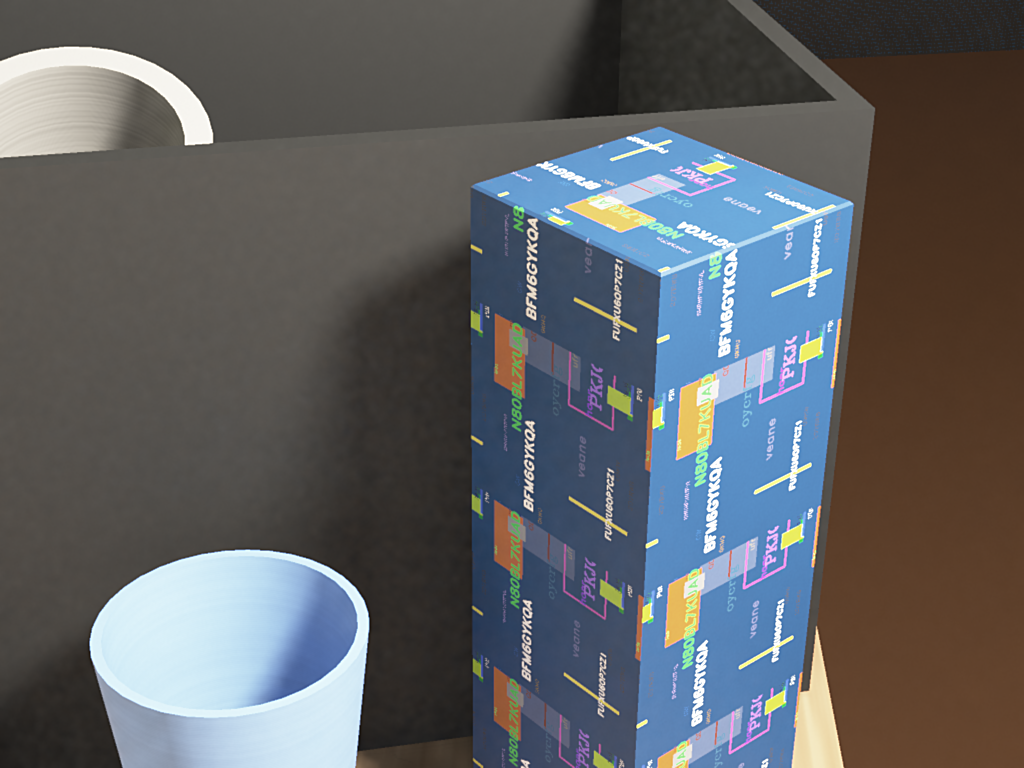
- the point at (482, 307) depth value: 18.8 inches
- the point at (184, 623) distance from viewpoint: 20.5 inches
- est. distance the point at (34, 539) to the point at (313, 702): 4.7 inches
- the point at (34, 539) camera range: 21.0 inches
